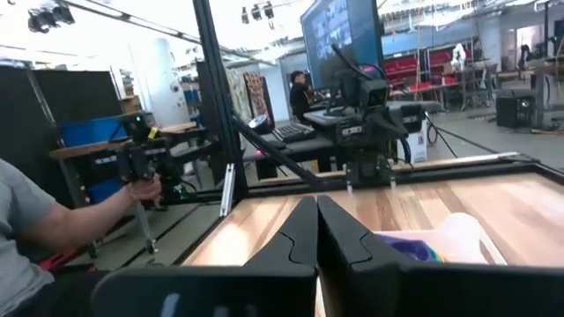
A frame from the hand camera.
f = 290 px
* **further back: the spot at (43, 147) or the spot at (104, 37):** The spot at (104, 37).
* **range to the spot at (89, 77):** 2.79 meters.
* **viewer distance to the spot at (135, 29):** 3.94 meters.
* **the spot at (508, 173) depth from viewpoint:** 0.67 meters.
